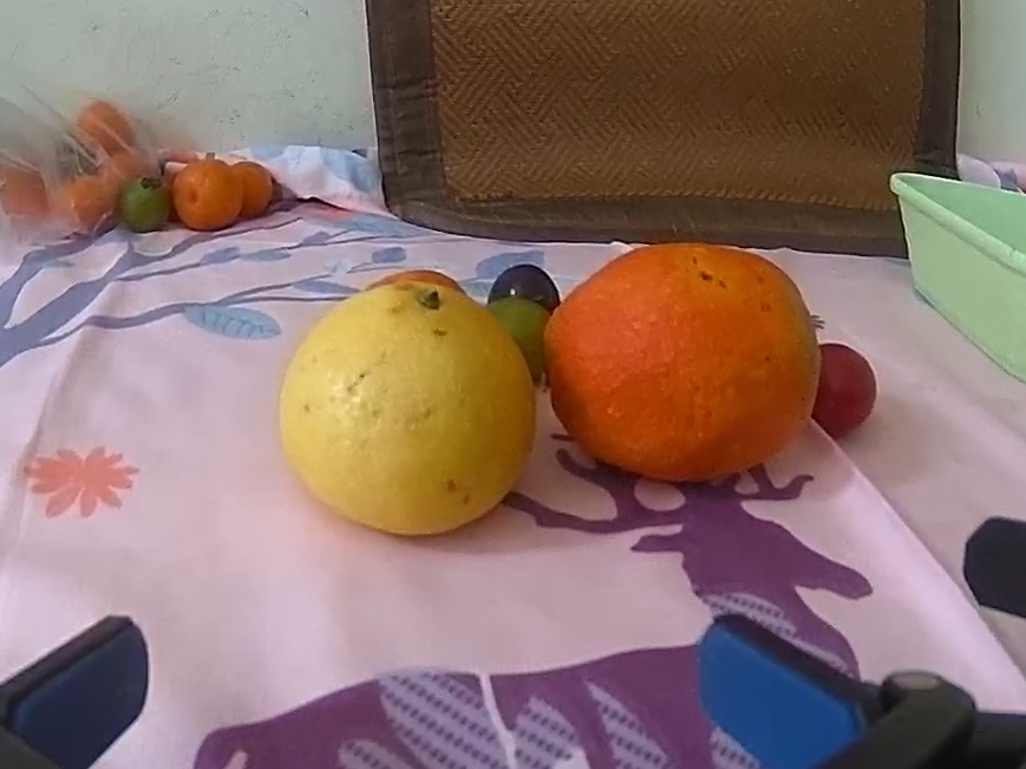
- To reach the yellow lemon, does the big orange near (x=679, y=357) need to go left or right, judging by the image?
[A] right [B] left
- B
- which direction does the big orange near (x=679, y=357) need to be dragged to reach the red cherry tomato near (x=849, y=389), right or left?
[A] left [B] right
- B
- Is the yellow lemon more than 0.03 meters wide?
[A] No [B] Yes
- B
